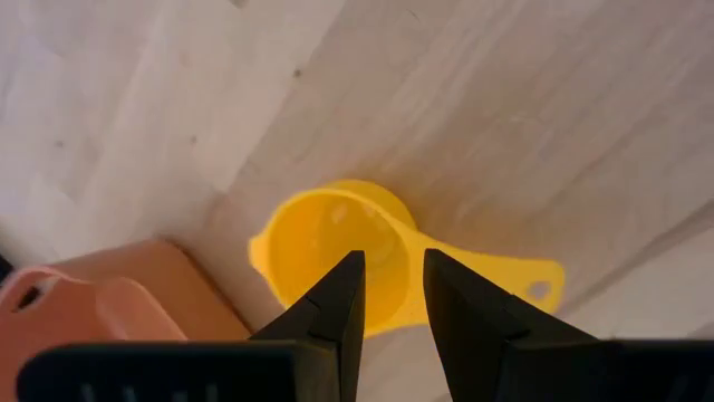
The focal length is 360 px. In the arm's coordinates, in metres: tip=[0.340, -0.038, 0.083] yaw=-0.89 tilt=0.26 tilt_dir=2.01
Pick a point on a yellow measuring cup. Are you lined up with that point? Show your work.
Yellow measuring cup: at (346, 217)
Going straight down, the gripper lands at: (421, 194)
Gap right in the image ≈ -0.039 m
Gap up in the image ≈ -0.013 m
Image right, in the arm's axes = (cos(yaw), sin(yaw)) = (cos(-0.89), sin(-0.89)) = (0.629, -0.777)
Image up, in the arm's axes = (-sin(yaw), cos(yaw)) = (0.777, 0.629)
Move = gap right × image right + gap up × image up = -0.039 × (0.629, -0.777) + (-0.013) × (0.777, 0.629) = (-0.035, 0.022) m
Goal = tip + move = (0.340, -0.038) + (-0.035, 0.022) = (0.305, -0.016) m
Length of the move = √((-0.035)² + 0.022²) = 0.041 m
Lined up (within 0.02 m)? 0.041 ≥ 0.02, so no
